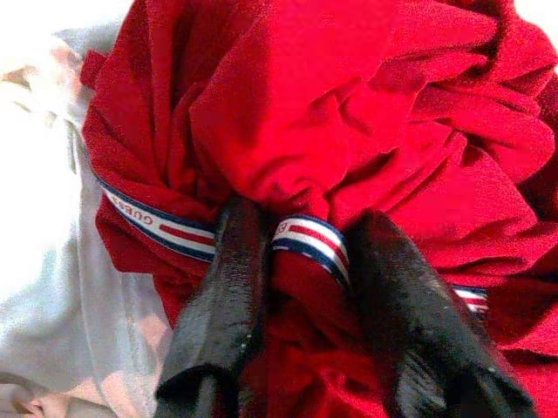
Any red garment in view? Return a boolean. true
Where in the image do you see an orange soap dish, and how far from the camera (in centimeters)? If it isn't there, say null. null
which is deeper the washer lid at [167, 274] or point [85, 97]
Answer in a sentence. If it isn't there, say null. null
